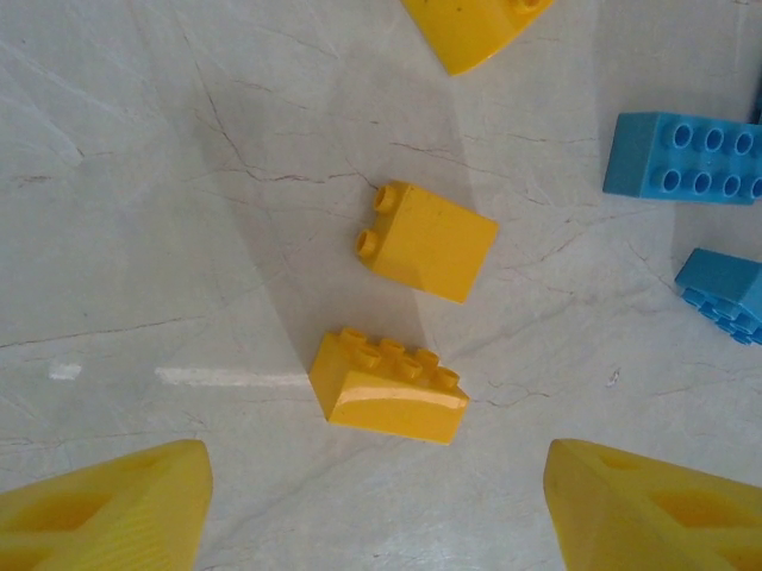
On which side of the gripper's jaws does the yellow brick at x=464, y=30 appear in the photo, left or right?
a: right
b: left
a
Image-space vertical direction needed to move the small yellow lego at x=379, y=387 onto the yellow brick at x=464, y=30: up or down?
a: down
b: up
b
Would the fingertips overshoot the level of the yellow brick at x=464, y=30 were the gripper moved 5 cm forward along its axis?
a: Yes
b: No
b
